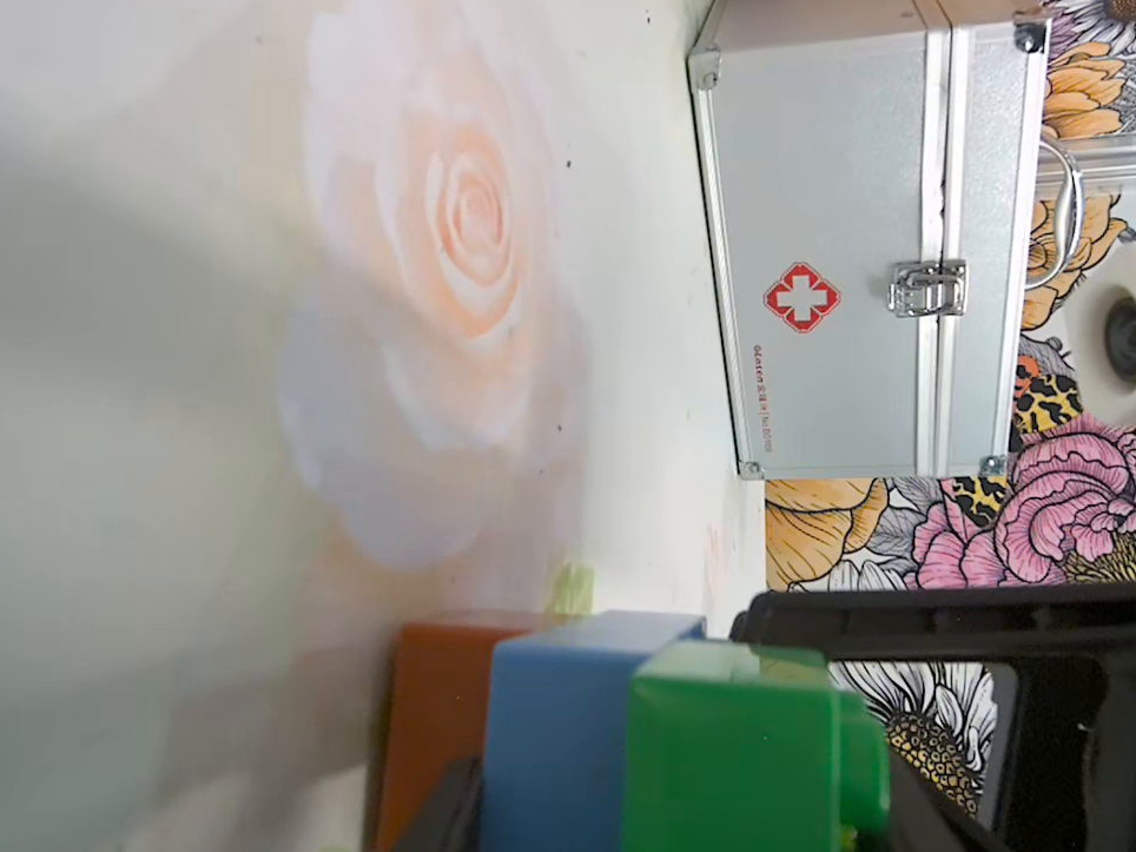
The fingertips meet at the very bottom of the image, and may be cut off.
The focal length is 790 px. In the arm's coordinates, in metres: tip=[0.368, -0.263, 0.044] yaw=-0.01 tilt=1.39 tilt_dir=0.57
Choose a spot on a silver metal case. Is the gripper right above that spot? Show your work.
Silver metal case: at (871, 79)
Going straight down, the gripper lands at: (363, 774)
Error right in the image ≈ 0.267 m
Error up in the image ≈ 0.195 m
Image right, in the arm's axes = (cos(yaw), sin(yaw)) = (cos(-0.01), sin(-0.01)) = (1.000, -0.010)
Image up, in the arm's axes = (-sin(yaw), cos(yaw)) = (0.010, 1.000)
Move = error right × image right + error up × image up = 0.267 × (1.000, -0.010) + 0.195 × (0.010, 1.000) = (0.269, 0.192) m
New position = tip + move = (0.368, -0.263) + (0.269, 0.192) = (0.637, -0.071) m
Distance to move = √(0.269² + 0.192²) = 0.330 m
Lined up (within 0.02 m)? 0.330 ≥ 0.02, so no
